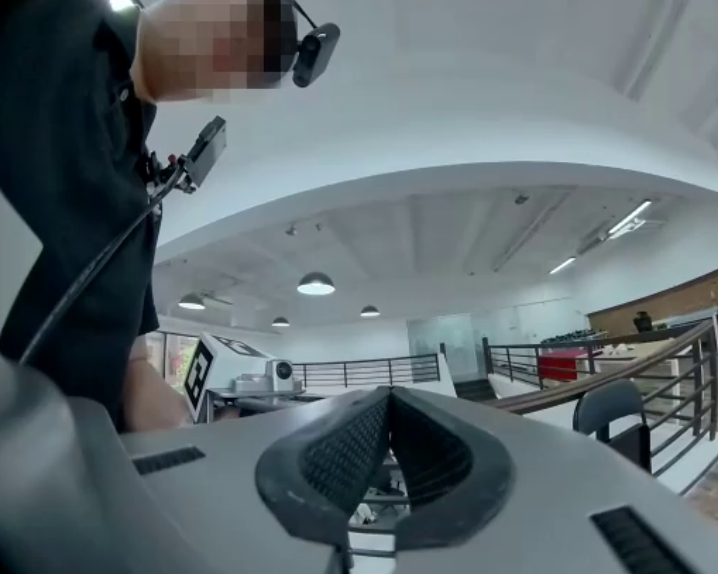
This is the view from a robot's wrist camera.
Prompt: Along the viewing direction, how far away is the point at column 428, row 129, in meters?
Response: 1.048m

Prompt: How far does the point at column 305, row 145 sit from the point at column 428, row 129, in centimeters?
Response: 79.7cm

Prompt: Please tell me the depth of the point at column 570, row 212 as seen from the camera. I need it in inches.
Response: 113.6in

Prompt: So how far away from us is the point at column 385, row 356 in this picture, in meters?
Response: 6.793m

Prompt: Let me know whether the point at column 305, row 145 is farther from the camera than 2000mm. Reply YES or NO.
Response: NO

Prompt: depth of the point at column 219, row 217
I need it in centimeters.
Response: 138.8cm

